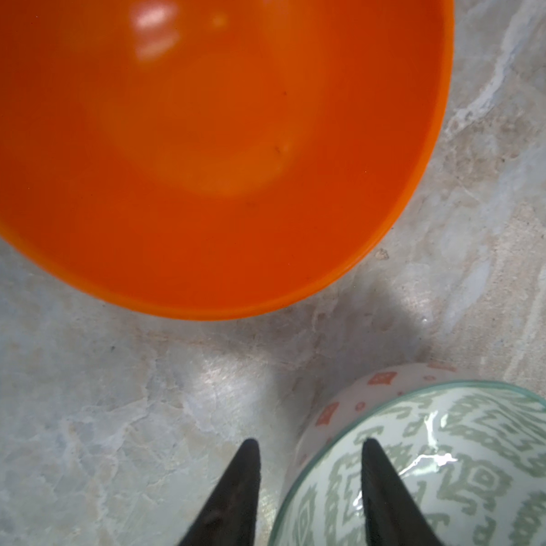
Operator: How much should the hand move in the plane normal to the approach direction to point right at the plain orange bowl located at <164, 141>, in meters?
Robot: 0.049 metres left, then 0.080 metres up
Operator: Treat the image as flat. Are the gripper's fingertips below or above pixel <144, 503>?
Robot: above
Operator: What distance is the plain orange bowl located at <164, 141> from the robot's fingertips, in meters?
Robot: 0.109 metres
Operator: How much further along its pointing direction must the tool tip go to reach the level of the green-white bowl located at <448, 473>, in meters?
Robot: 0.031 metres
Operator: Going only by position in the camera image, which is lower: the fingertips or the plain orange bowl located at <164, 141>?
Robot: the fingertips
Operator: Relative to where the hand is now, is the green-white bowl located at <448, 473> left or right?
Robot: right
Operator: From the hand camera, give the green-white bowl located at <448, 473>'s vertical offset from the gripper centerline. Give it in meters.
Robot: 0.057 metres down
